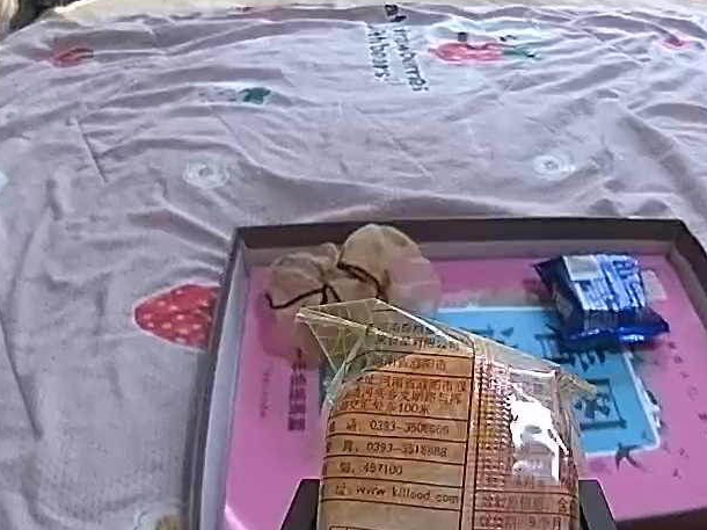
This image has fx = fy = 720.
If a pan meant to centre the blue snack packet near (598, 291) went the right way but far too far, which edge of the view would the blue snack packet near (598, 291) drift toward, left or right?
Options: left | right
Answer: left
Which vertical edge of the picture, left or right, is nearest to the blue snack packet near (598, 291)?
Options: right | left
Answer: right
